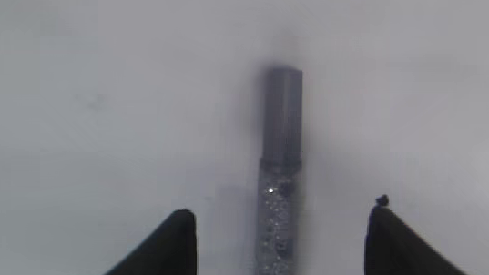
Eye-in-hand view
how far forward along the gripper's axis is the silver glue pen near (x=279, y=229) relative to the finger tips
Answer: Approx. 19 mm.
